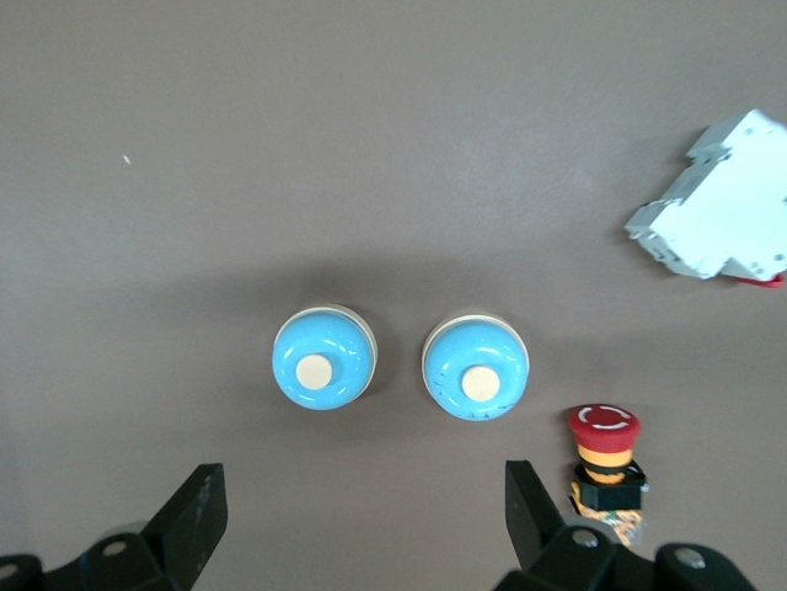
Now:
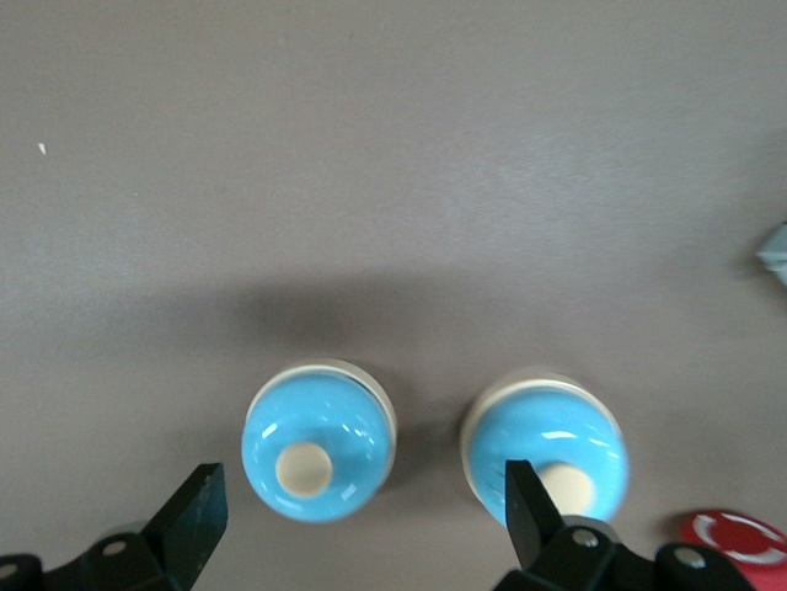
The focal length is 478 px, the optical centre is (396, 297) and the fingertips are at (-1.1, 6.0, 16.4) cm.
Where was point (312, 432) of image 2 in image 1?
[318, 350]
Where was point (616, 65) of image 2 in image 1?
[526, 95]
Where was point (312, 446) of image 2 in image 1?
[319, 357]
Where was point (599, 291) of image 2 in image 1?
[515, 254]
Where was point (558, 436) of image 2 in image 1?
[481, 350]
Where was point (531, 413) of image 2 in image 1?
[465, 336]
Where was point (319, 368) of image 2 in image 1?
[322, 309]
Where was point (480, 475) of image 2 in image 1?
[431, 378]
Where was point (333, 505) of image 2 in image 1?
[334, 397]
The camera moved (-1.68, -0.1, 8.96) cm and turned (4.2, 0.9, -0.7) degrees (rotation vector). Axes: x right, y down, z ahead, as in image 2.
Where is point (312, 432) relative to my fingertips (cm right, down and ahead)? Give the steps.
Match in image 1: (318, 350)
Lens distortion: small
With the camera's turn undone = (318, 350) rotated by (-4.2, -0.9, 0.7) degrees = (309, 385)
Shift in y = 385 - 432 = -47 px
Pixels from centre = 385 - 297 = 88 px
Depth = (focal length · move down - pixels from centre · move ahead) / shift = (478 · (-0.1) - 88 · 8.96) / (-47) = (-47.8 - 788.48) / (-47) = -836.28 / (-47) = 17.8 cm
Right of the camera = (x - centre x) · depth / focal length = (312 - 396) · 17.8 / 478 = -3.1 cm
Down from the camera = (y - centre y) · depth / focal length = (432 - 297) · 17.8 / 478 = 5.0 cm
Offset = (right, down, depth) - fingertips = (-3.1, 5.0, 17.8) - (-1.1, 6.0, 16.4) = (-2.0, -1.0, 1.4) cm
Would closing now pinch that exact spot? no
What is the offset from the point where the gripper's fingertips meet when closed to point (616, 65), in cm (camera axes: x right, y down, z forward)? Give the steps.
Match in image 1: (526, 95)
Lens distortion: small
With the camera's turn undone = (526, 95) rotated by (-4.2, -0.9, 0.7) degrees = (517, 137)
Shift in x = 517 - 616 = -99 px
Pixels from centre = 517 - 396 = 121 px
Depth = (focal length · move right - pixels from centre · move ahead) / shift = (478 · (-1.68) - 121 · 8.96) / (-99) = (-803.04 - 1084.16) / (-99) = -1887.2 / (-99) = 19.1 cm
Right of the camera ≈ 8.9 cm
Down from the camera ≈ -9.3 cm
Offset = (right, down, depth) - fingertips = (8.9, -9.3, 19.1) - (-1.1, 6.0, 16.4) = (10.0, -15.3, 2.7) cm
Would closing now pinch that exact spot? no
